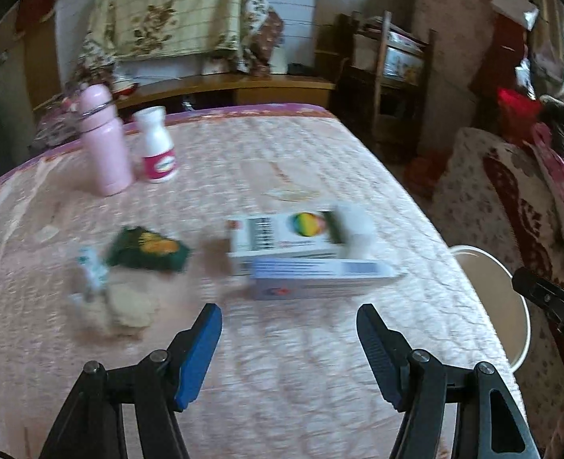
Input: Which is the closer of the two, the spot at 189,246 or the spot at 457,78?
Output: the spot at 189,246
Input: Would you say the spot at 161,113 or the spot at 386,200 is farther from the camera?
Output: the spot at 386,200
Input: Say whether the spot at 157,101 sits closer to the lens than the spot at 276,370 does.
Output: nope
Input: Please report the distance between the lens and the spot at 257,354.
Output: 17.0 centimeters
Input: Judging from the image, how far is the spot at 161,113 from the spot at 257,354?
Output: 31.1 centimeters
